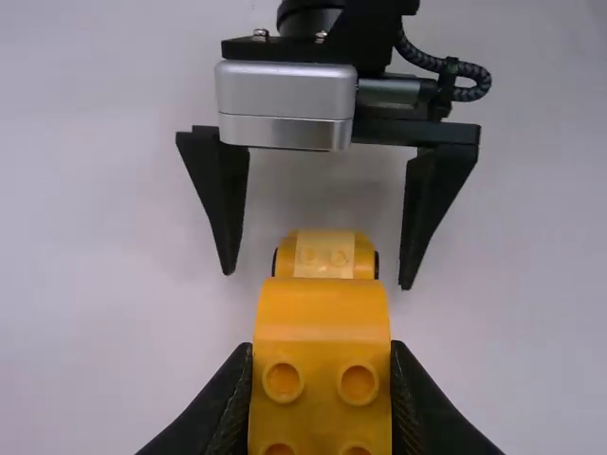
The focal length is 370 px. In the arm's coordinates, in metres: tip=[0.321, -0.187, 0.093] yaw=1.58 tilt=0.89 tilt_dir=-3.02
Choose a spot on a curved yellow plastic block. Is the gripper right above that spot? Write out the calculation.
Curved yellow plastic block: pixel (322, 317)
Where the gripper would land: (313, 365)
Gap right in the image ≈ 0.004 m
Gap up in the image ≈ 0.010 m
Image right, in the arm's axes = (cos(yaw), sin(yaw)) = (cos(1.58), sin(1.58)) = (-0.009, 1.000)
Image up, in the arm's axes = (-sin(yaw), cos(yaw)) = (-1.000, -0.009)
Move = gap right × image right + gap up × image up = 0.004 × (-0.009, 1.000) + 0.010 × (-1.000, -0.009) = (-0.010, 0.004) m
Goal = tip + move = (0.321, -0.187) + (-0.010, 0.004) = (0.311, -0.183) m
Distance to move = √((-0.010)² + 0.004²) = 0.011 m
Lined up (within 0.02 m)? 0.011 < 0.02, so yes
